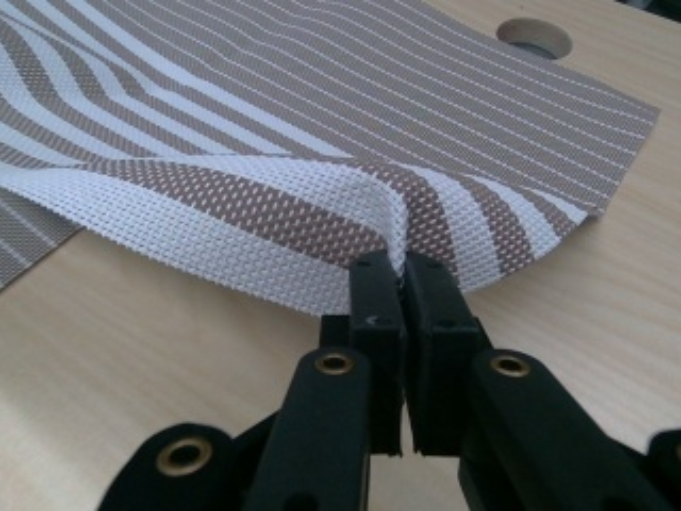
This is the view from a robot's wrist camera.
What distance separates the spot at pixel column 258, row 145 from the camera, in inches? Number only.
9.7

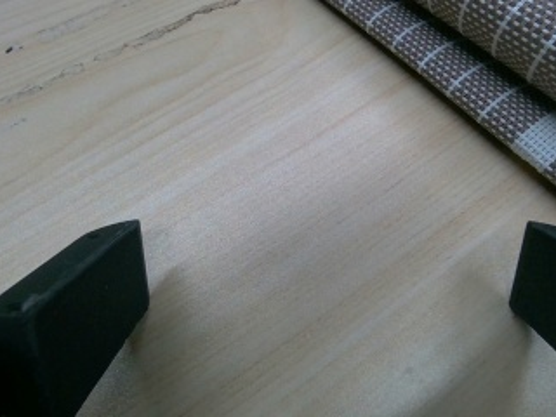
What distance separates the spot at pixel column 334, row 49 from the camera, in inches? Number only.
5.3

